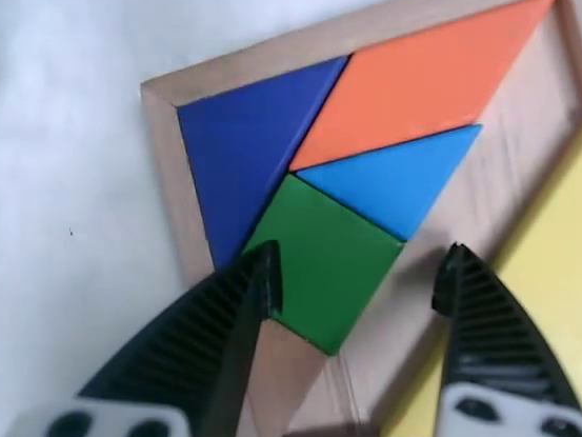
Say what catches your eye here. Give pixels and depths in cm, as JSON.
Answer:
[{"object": "tray", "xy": [443, 13], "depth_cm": 13.6}]

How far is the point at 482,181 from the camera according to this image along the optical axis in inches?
5.78

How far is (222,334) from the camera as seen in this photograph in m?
0.102

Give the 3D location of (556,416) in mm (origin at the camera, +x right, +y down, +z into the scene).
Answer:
(44, 33, 77)

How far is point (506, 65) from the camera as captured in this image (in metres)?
0.134

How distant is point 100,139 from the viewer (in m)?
0.172

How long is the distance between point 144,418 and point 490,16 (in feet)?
0.439

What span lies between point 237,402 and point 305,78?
95 mm

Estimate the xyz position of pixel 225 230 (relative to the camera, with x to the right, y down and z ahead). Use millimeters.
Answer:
(-21, 4, 156)

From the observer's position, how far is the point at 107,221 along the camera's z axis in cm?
17.4

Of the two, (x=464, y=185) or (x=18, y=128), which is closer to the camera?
(x=464, y=185)

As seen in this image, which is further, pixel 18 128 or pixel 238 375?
pixel 18 128

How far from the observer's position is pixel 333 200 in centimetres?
14.5

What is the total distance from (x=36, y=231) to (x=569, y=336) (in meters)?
0.183

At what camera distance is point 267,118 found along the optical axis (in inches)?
5.93

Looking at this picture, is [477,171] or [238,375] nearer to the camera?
[238,375]

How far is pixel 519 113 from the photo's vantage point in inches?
5.63
